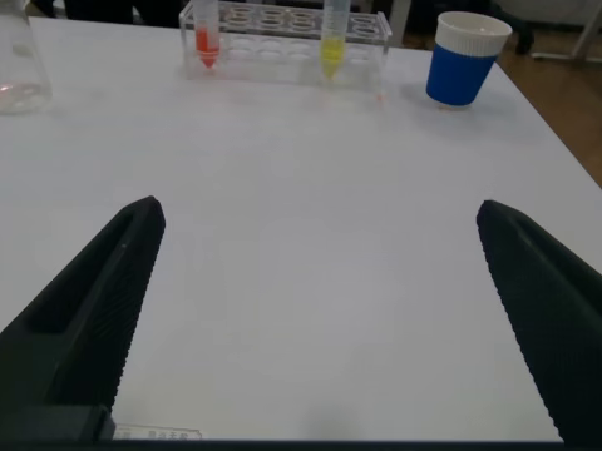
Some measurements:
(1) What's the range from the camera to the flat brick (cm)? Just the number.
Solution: not in view
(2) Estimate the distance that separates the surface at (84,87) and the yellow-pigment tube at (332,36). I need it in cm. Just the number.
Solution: 29.4
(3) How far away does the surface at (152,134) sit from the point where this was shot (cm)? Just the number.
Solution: 40.5
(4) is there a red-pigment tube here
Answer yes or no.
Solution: yes
